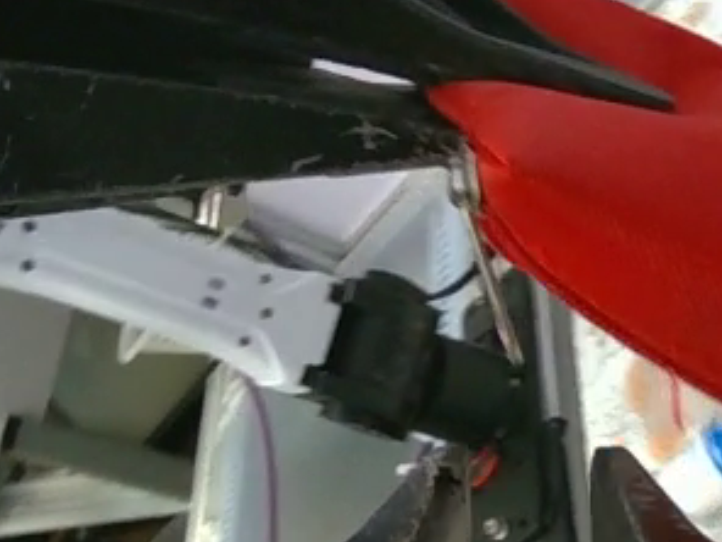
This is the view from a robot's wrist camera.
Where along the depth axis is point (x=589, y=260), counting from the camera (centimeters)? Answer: 13.9 centimeters
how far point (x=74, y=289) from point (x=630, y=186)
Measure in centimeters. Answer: 43.4 centimeters
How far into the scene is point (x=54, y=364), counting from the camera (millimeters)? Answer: 2719 millimeters
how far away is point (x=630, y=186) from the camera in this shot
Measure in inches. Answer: 5.5 inches
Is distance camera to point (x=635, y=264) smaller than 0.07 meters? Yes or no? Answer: No
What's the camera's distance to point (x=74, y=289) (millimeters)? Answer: 538 millimeters
